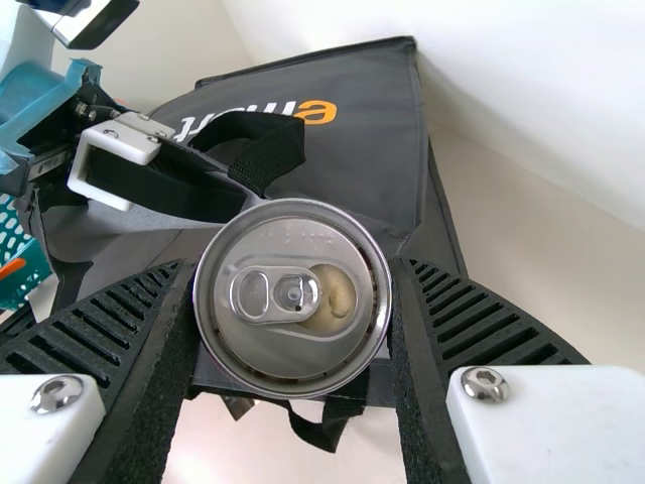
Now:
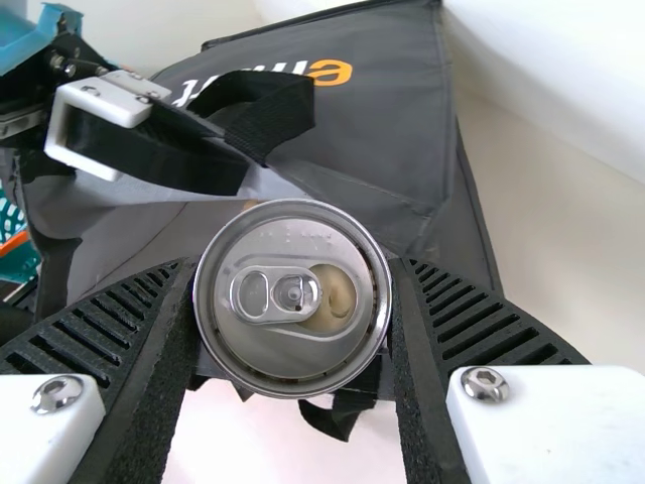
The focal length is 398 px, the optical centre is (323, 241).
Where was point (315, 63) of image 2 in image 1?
[303, 103]
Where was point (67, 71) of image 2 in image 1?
[89, 116]
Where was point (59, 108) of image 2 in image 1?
[83, 148]
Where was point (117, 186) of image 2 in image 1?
[127, 215]
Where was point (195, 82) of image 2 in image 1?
[192, 119]
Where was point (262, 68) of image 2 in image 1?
[255, 107]
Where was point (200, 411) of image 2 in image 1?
[192, 432]
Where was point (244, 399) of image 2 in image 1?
[236, 418]
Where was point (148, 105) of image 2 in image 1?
[158, 144]
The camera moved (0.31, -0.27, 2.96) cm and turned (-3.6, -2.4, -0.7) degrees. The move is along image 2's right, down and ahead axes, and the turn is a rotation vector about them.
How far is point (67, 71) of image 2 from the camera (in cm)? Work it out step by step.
Same point in image 1: (89, 116)
Lens distortion: small
Without the rotation = (89, 116) rotated by (3.6, 2.4, 0.7) degrees = (108, 88)
Shift in x = 108 - 67 = 41 px
Pixels from centre = 108 - 323 = -215 px
Depth = (focal length · move right - pixels from centre · move ahead) / shift = (398 · 0.31 - (-215) · 2.96) / 41 = (123.38 - (-636.4)) / 41 = 759.78 / 41 = 18.5 cm
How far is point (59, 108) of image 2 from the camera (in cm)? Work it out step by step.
Same point in image 1: (83, 148)
Lens distortion: small
Without the rotation = (83, 148) rotated by (3.6, 2.4, 0.7) degrees = (103, 121)
Shift in x = 103 - 59 = 44 px
Pixels from centre = 103 - 323 = -220 px
Depth = (focal length · move right - pixels from centre · move ahead) / shift = (398 · 0.31 - (-220) · 2.96) / 44 = (123.38 - (-651.2)) / 44 = 774.58 / 44 = 17.6 cm
